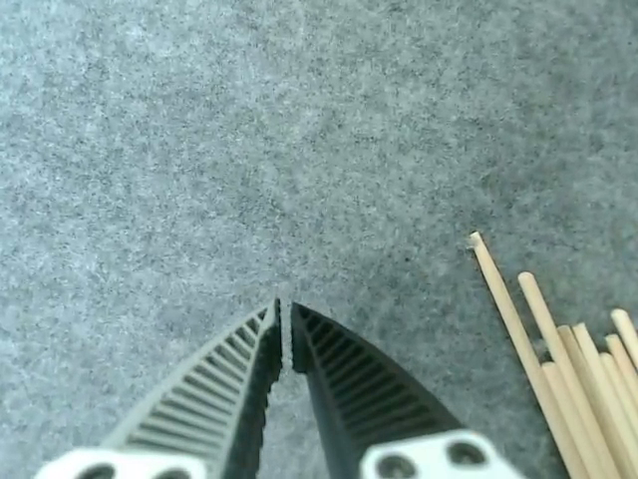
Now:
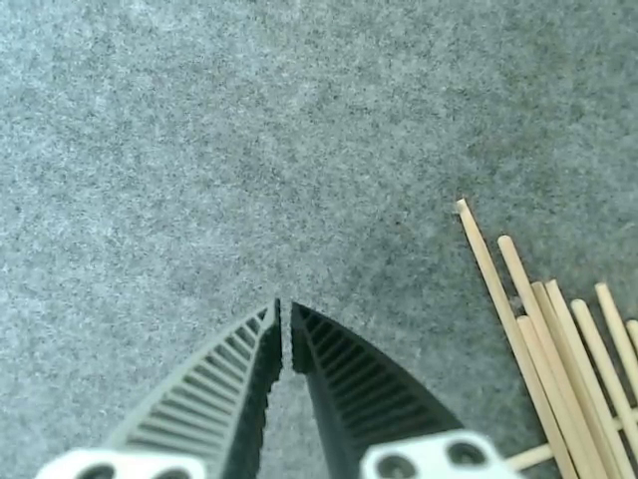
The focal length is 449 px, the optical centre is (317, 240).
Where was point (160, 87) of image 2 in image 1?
[155, 114]
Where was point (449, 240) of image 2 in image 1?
[463, 279]
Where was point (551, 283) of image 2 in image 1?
[579, 327]
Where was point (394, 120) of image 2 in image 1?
[402, 150]
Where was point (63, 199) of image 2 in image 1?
[45, 230]
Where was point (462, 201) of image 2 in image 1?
[476, 234]
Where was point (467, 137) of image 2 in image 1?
[480, 168]
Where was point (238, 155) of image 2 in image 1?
[235, 185]
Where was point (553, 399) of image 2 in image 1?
[585, 459]
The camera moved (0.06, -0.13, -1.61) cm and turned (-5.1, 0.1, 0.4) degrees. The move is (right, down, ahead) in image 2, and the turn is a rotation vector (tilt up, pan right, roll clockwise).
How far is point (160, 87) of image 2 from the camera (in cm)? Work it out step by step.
In image 1: (155, 114)
Lens distortion: small
Without the rotation = (155, 114) rotated by (5.1, -0.1, -0.4) degrees = (148, 71)
Shift in y = 71 - 87 = -16 px
Pixels from centre = 71 - 240 = -169 px
Depth = (focal length × move down - pixels from centre × move ahead) / shift = (449 × (-0.13) - (-169) × (-1.61)) / (-16) = (-58.37 - 272.09) / (-16) = -330.46 / (-16) = 20.7 cm
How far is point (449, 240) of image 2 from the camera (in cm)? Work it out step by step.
In image 1: (463, 279)
Lens distortion: small
Without the rotation = (463, 279) rotated by (5.1, -0.1, -0.4) degrees = (462, 238)
Shift in x = 462 - 449 = 13 px
Pixels from centre = 462 - 317 = 145 px
Depth = (focal length × move right - pixels from centre × move ahead) / shift = (449 × 0.06 - 145 × (-1.61)) / 13 = (26.94 - (-233.45)) / 13 = 260.39 / 13 = 20.0 cm
